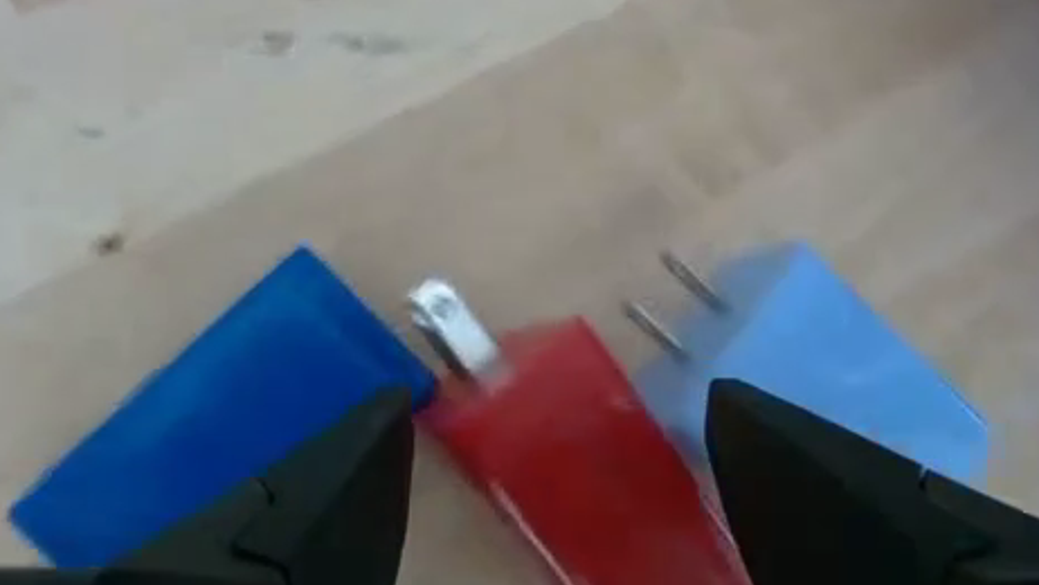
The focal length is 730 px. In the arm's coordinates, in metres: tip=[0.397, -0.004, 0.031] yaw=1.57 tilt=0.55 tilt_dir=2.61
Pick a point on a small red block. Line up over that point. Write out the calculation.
Small red block: at (576, 455)
Going straight down, the gripper lands at: (555, 404)
Error right in the image: about 0.004 m
Error up in the image: about -0.008 m
Image right, in the arm's axes = (cos(yaw), sin(yaw)) = (cos(1.57), sin(1.57)) = (0.001, 1.000)
Image up, in the arm's axes = (-sin(yaw), cos(yaw)) = (-1.000, 0.001)
Move = error right * image right + error up * image up = 0.004 * (0.001, 1.000) + (-0.008) * (-1.000, 0.001) = (0.008, 0.004) m
Target = tip + move = (0.397, -0.004) + (0.008, 0.004) = (0.405, 0.000) m
Distance to move = sqrt(0.008^2 + 0.004^2) = 0.009 m
Already lined up (within 0.02 m)? 0.009 < 0.02, so yes
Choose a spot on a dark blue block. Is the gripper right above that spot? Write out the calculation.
Dark blue block: at (203, 426)
Going straight down, the gripper lands at: (555, 404)
Error right in the image: about -0.051 m
Error up in the image: about -0.004 m
Image right, in the arm's axes = (cos(yaw), sin(yaw)) = (cos(1.57), sin(1.57)) = (0.001, 1.000)
Image up, in the arm's axes = (-sin(yaw), cos(yaw)) = (-1.000, 0.001)
Move = error right * image right + error up * image up = -0.051 * (0.001, 1.000) + (-0.004) * (-1.000, 0.001) = (0.004, -0.051) m
Target = tip + move = (0.397, -0.004) + (0.004, -0.051) = (0.401, -0.055) m
Distance to move = sqrt(0.004^2 + (-0.051)^2) = 0.051 m
Lined up (within 0.02 m)? 0.051 >= 0.02, so no
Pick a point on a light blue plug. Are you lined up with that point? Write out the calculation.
Light blue plug: at (821, 352)
Going straight down, the gripper lands at: (555, 404)
Error right in the image: about 0.053 m
Error up in the image: about 0.008 m
Image right, in the arm's axes = (cos(yaw), sin(yaw)) = (cos(1.57), sin(1.57)) = (0.001, 1.000)
Image up, in the arm's axes = (-sin(yaw), cos(yaw)) = (-1.000, 0.001)
Move = error right * image right + error up * image up = 0.053 * (0.001, 1.000) + 0.008 * (-1.000, 0.001) = (-0.008, 0.053) m
Target = tip + move = (0.397, -0.004) + (-0.008, 0.053) = (0.389, 0.049) m
Distance to move = sqrt((-0.008)^2 + 0.053^2) = 0.054 m
Lined up (within 0.02 m)? 0.054 >= 0.02, so no
